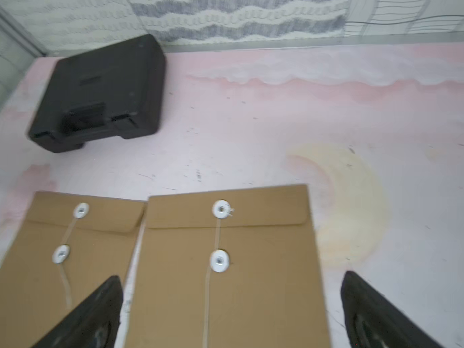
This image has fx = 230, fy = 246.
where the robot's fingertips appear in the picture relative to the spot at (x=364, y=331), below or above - above
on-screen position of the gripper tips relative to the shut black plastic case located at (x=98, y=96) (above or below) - below
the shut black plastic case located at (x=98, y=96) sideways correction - left: 231 mm
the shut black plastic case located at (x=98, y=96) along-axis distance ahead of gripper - 329 mm
